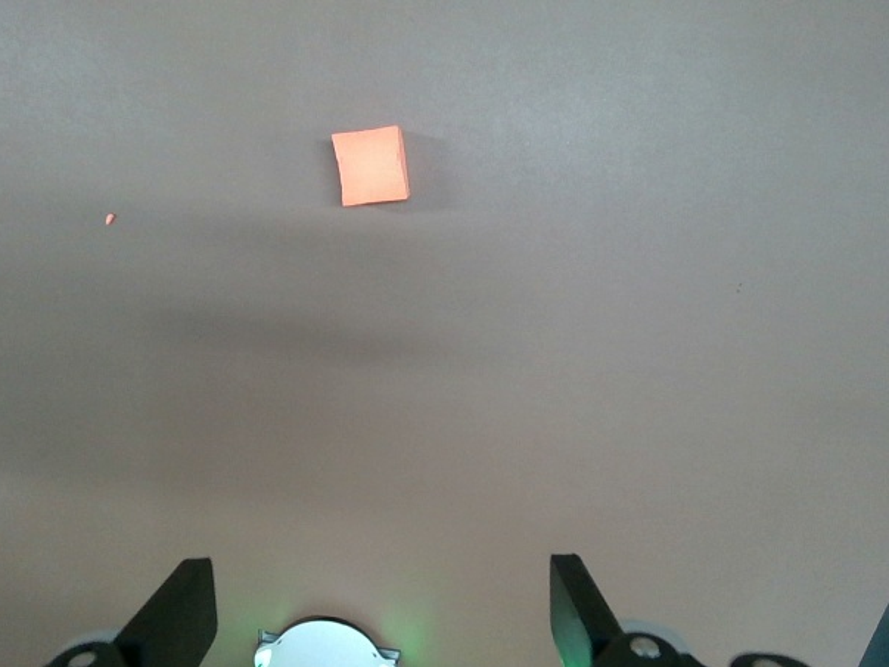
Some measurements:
The approach-axis offset between the TCP and the orange block is 38.6 cm.
The up/down move of the end effector in its own frame that lines it up with the orange block is 19.2 cm up.
The TCP must translate sideways to align with the orange block, by 2.9 cm to the left.
